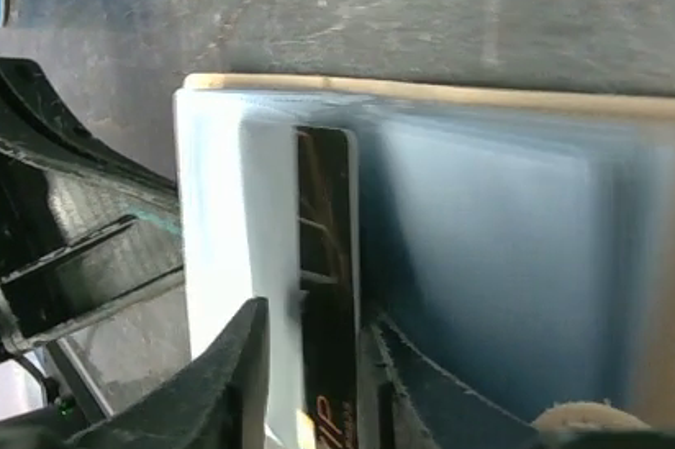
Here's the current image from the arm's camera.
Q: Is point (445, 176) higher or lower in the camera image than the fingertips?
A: higher
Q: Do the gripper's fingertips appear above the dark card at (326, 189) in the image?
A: no
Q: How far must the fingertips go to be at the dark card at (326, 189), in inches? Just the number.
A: 1.3
